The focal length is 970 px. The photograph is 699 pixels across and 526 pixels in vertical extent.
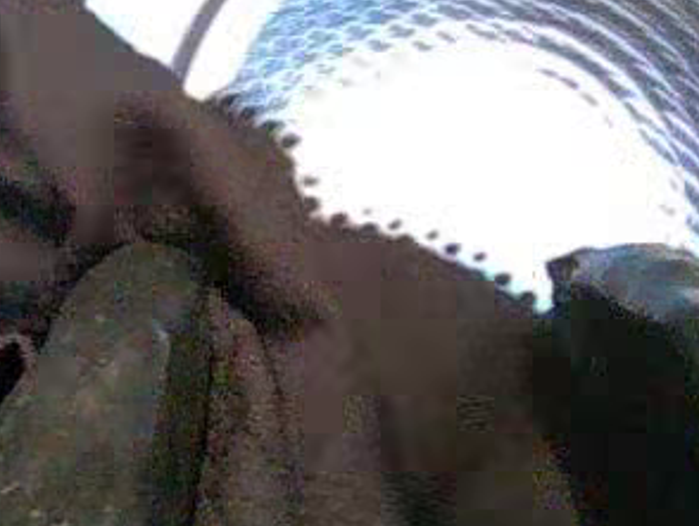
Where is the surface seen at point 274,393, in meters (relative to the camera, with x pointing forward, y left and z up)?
(0.089, 0.007, -0.012)

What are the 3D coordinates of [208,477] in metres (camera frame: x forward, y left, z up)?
(0.083, 0.012, -0.018)

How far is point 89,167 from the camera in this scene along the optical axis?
9.4 centimetres

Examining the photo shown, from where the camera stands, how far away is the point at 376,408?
9.1 cm

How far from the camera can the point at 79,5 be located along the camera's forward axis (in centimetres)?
10.9

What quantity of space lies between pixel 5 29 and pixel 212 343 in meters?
0.041

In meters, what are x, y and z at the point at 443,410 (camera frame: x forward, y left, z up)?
(0.098, -0.009, -0.014)

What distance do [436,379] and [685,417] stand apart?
31mm

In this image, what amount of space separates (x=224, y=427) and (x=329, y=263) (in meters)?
0.024

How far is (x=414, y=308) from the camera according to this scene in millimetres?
104

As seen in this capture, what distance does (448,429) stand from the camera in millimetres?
97

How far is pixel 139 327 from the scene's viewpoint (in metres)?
0.074

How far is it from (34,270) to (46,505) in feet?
0.131

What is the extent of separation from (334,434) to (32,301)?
0.106 ft

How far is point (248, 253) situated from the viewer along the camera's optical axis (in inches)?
3.66

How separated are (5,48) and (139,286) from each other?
0.112 feet

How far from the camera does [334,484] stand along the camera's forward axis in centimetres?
8.5

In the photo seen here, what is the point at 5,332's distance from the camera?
92 mm
